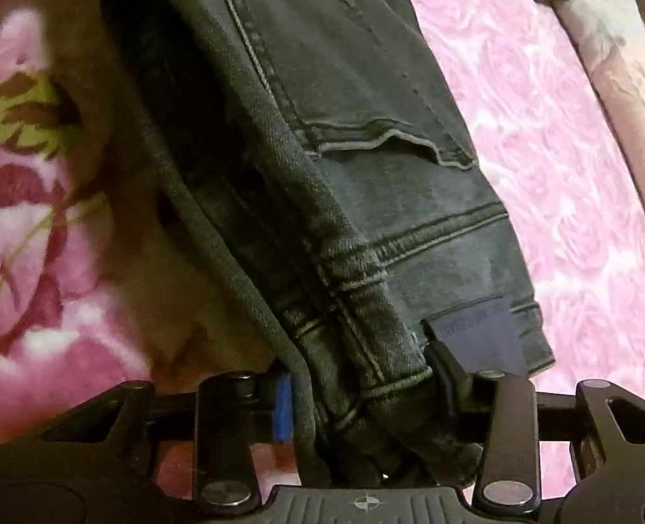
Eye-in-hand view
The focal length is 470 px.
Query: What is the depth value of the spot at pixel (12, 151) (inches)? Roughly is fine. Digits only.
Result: 7
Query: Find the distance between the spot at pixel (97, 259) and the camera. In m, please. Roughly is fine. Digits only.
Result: 0.19
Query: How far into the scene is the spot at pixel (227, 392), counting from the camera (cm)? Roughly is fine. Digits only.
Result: 9
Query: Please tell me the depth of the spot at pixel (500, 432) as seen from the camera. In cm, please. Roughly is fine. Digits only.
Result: 7
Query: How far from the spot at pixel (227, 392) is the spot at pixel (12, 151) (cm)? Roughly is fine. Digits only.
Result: 16
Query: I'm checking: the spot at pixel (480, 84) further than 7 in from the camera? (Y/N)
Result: Y.
